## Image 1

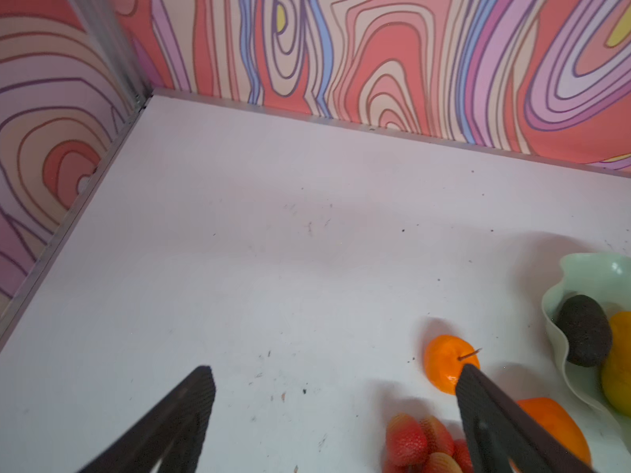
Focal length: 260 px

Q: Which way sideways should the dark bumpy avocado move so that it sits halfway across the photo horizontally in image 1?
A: Left.
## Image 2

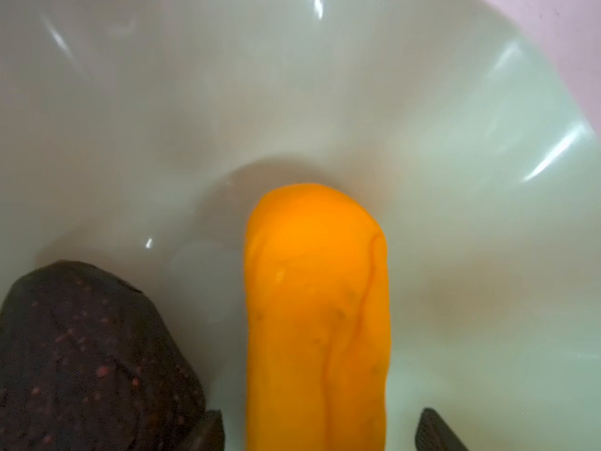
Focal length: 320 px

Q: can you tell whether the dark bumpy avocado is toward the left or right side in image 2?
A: Left.
